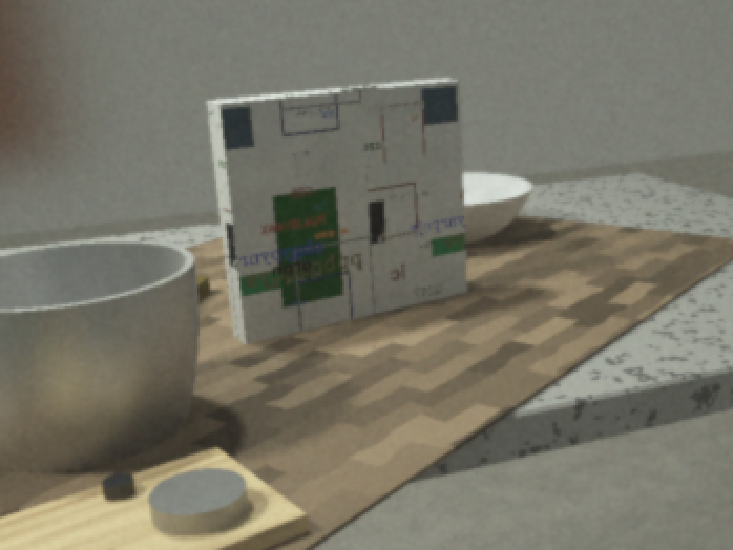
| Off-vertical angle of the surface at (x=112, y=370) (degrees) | 6° |
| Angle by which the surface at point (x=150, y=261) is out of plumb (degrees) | 1° |
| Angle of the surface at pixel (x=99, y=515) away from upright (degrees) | 90° |
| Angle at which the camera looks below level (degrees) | 16° |
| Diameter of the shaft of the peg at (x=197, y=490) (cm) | 4 cm |
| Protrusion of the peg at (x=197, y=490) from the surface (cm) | 1 cm |
